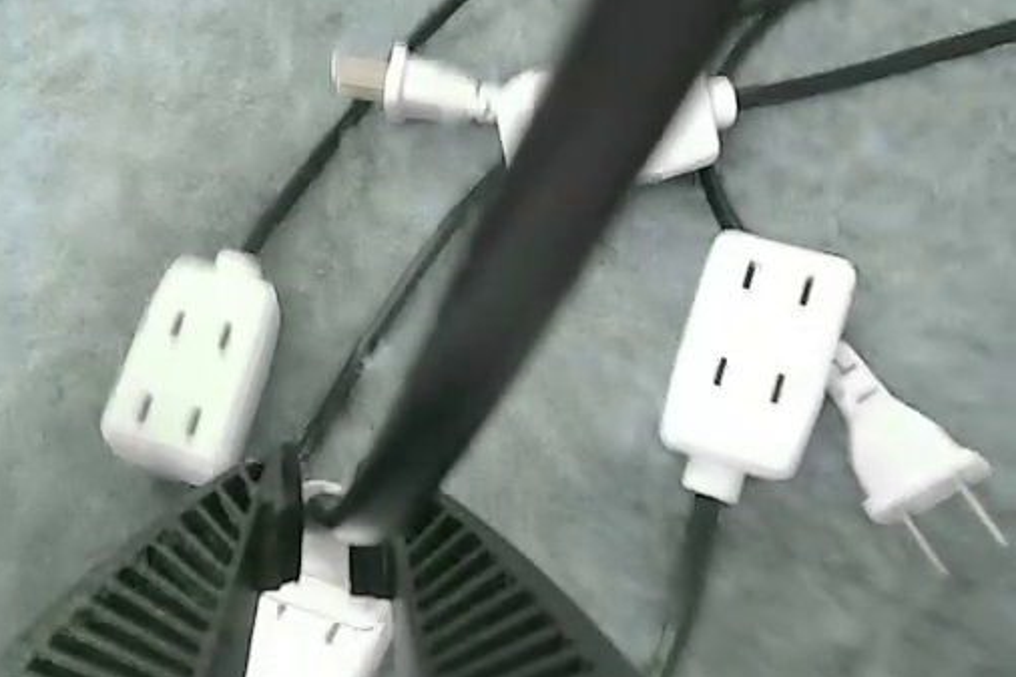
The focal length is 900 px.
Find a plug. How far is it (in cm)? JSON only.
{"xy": [898, 455], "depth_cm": 19.1}
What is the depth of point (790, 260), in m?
0.197
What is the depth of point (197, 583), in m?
0.101
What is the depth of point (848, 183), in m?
0.228
